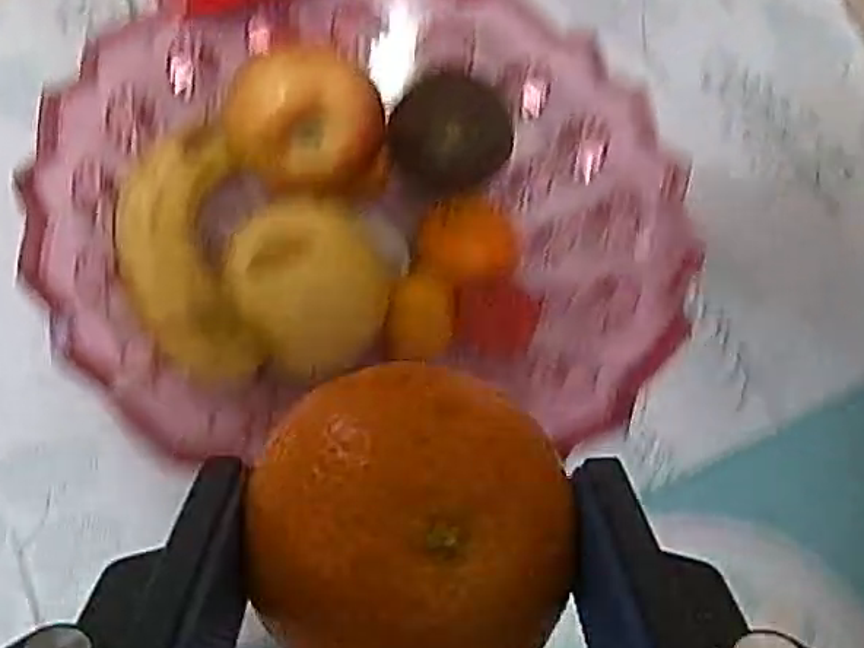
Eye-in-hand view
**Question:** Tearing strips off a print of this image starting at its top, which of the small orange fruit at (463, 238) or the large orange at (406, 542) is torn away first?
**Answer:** the small orange fruit

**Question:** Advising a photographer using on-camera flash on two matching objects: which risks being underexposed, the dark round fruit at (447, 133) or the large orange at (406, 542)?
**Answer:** the dark round fruit

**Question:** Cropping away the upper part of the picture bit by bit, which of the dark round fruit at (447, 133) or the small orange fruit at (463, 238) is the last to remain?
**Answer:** the small orange fruit

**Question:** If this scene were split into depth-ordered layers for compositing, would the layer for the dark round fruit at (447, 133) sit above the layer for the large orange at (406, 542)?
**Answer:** no

